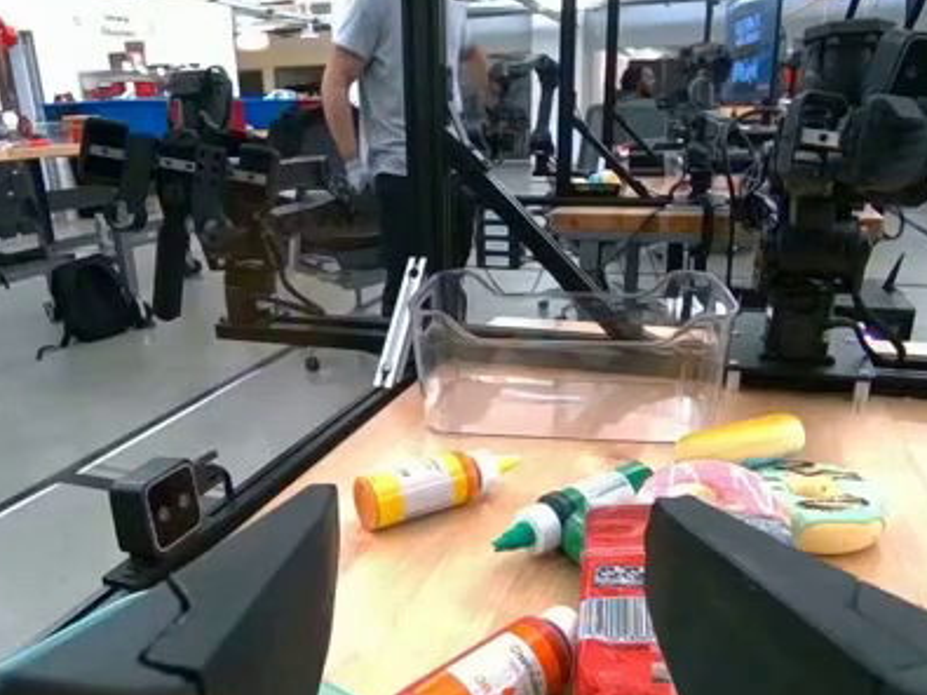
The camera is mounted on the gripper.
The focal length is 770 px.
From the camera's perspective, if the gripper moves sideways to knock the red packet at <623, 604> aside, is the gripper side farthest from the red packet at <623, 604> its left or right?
left
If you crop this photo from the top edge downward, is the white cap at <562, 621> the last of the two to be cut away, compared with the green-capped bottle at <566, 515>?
yes
